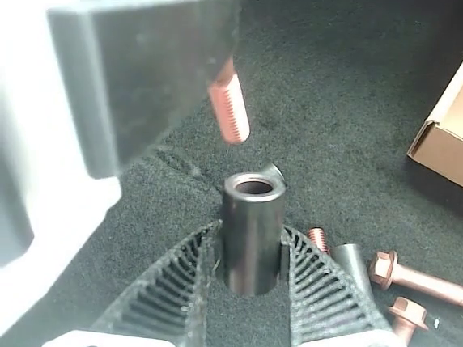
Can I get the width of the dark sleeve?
1.9 cm

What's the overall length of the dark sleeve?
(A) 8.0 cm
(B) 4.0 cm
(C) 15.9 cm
B

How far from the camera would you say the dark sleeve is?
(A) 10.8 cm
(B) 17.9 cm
A

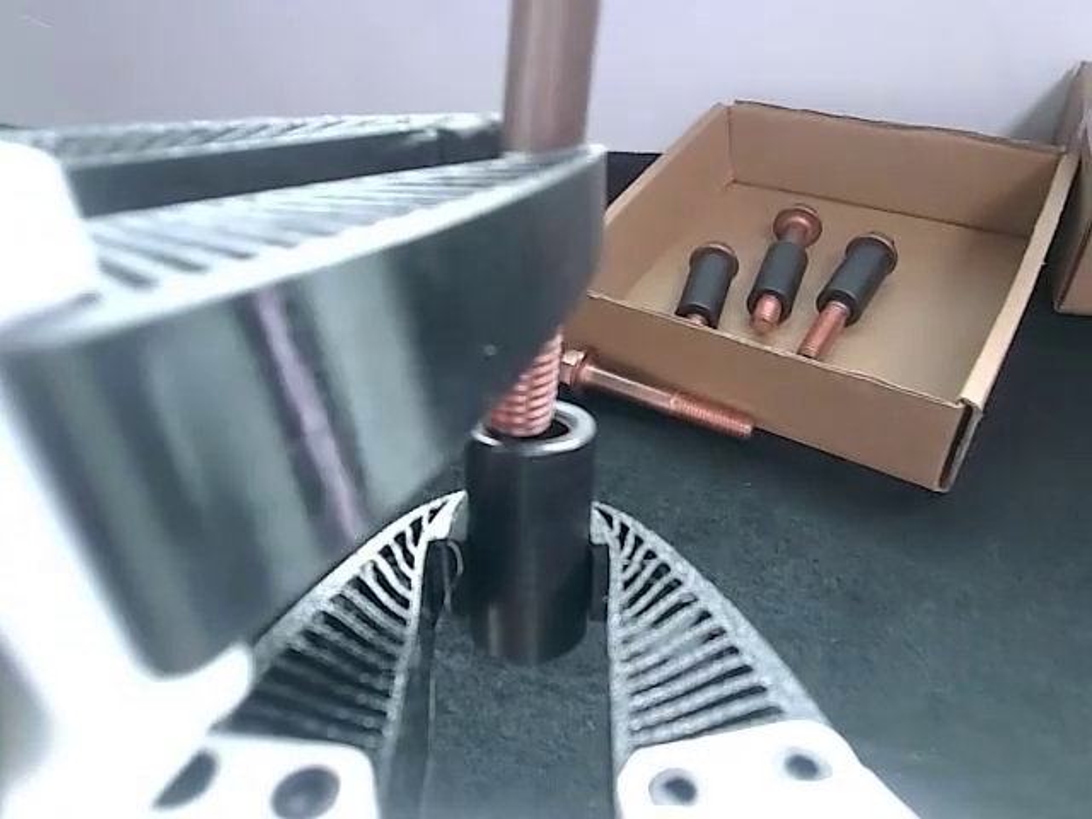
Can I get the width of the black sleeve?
1.8 cm

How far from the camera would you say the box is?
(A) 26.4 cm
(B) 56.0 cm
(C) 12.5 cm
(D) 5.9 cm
A

